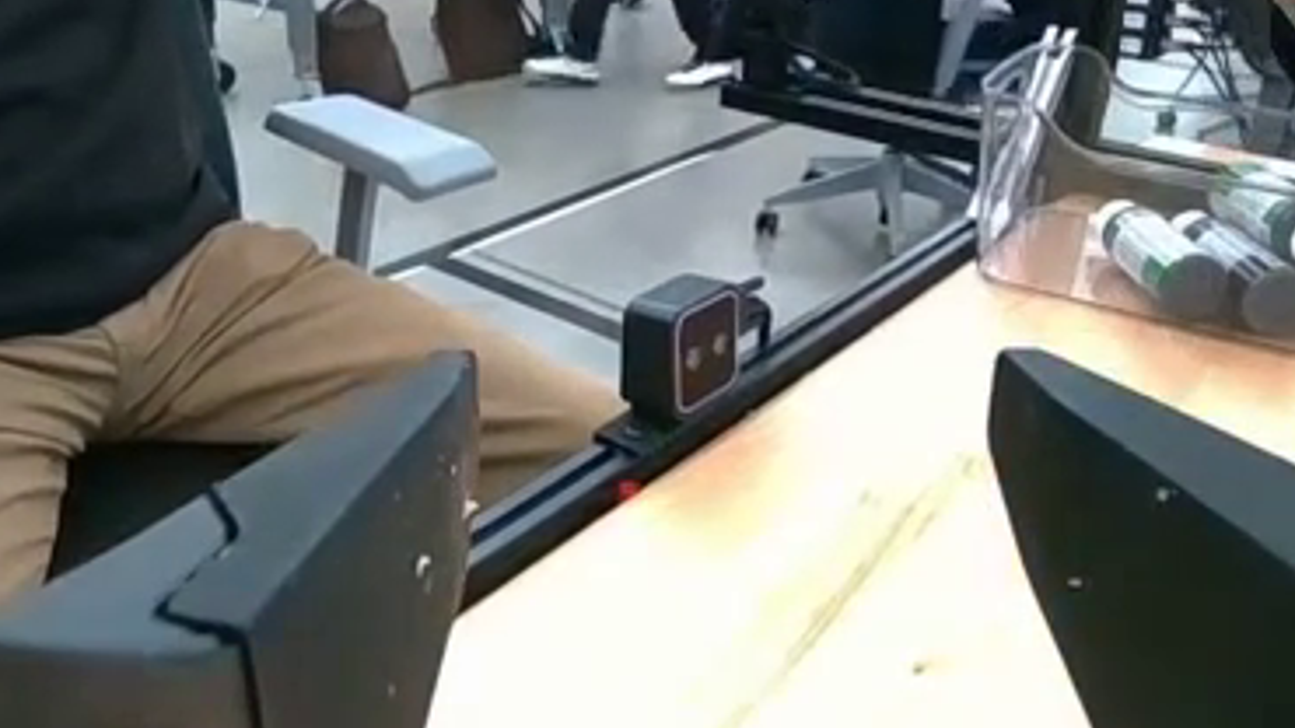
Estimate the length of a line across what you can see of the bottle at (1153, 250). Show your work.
Physical span ≈ 7.7 cm
Endpoints: (1106, 203), (1217, 314)
Apparent span = √((1217 − 1106)² + (314 − 203)²) = 157 px
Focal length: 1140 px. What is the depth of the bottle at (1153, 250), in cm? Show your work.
Depth = focal length × physical span ÷ apparent span = 1140 × 7.7 ÷ 157 = 55.9 cm
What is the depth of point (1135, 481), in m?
0.08
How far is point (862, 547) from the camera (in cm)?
39.5
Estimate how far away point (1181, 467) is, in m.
0.08
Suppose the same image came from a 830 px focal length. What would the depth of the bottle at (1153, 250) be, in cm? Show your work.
Depth = focal length × physical span ÷ apparent span = 830 × 7.7 ÷ 157 = 40.7 cm
